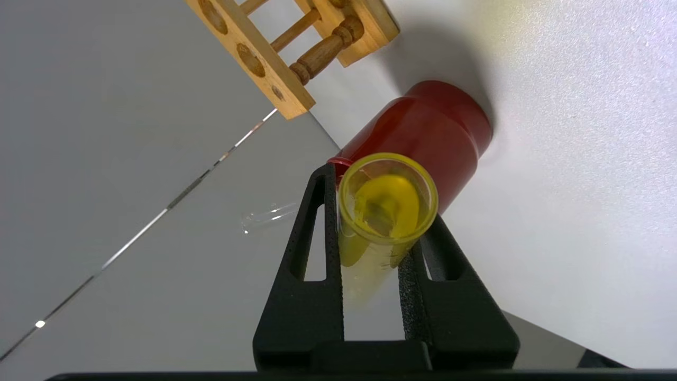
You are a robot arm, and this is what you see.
The surface at column 60, row 107 sits 0.329m from the camera.
The estimated depth of the surface at column 205, row 180 from the camera is 0.391m.
Between the surface at column 439, row 26 and the surface at column 99, row 83, the greater distance from the camera belongs to the surface at column 99, row 83.
The actual distance between the surface at column 575, row 84 and the surface at column 94, row 150 is close to 0.405m.
